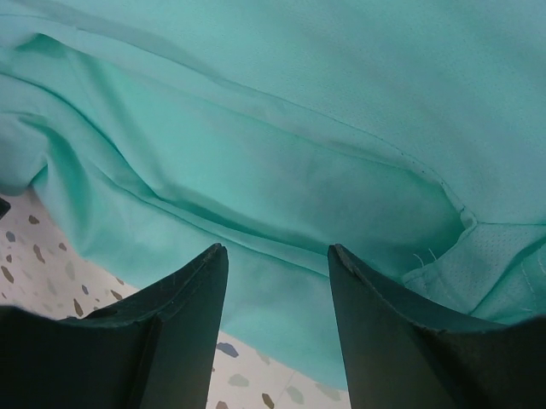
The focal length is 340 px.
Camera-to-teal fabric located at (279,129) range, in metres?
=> 0.169 m.
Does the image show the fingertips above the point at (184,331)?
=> Yes.
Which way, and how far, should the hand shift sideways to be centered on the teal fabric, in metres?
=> Right 0.001 m.
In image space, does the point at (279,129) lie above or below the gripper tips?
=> Above.
